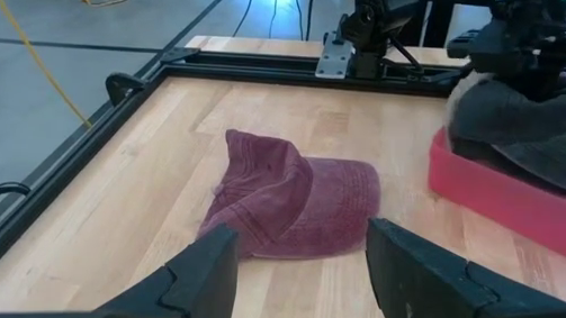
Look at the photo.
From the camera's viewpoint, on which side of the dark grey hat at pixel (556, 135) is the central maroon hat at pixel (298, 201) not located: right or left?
Right.
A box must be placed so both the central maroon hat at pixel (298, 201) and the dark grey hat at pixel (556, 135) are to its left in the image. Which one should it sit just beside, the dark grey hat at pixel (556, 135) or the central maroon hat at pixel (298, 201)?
The dark grey hat.
